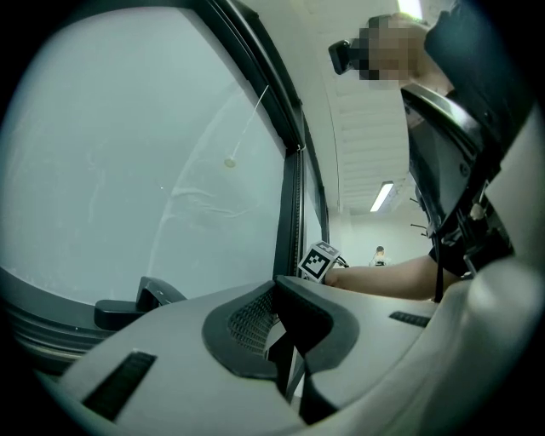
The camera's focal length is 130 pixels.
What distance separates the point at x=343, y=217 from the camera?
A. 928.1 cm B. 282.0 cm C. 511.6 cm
B
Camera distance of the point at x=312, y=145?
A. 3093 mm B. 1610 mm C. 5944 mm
B
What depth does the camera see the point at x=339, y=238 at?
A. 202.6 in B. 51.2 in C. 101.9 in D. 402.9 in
C
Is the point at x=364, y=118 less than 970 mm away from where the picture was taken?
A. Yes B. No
B
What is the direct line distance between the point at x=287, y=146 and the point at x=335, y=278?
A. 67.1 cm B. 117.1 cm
A
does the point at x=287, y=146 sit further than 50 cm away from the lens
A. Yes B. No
A
